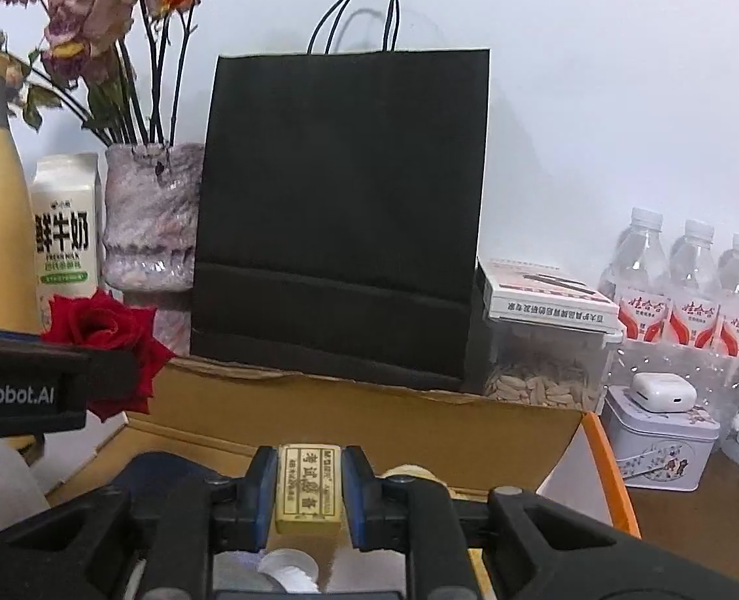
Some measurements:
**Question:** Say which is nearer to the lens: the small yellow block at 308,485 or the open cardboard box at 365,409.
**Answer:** small yellow block

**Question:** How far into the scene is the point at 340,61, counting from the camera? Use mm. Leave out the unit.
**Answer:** 380

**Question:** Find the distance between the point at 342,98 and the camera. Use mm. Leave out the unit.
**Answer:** 383

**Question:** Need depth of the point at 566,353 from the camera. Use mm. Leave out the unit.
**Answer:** 358

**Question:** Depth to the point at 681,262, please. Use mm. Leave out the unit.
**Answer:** 417

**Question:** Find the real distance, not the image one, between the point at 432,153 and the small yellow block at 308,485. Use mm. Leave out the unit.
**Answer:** 306

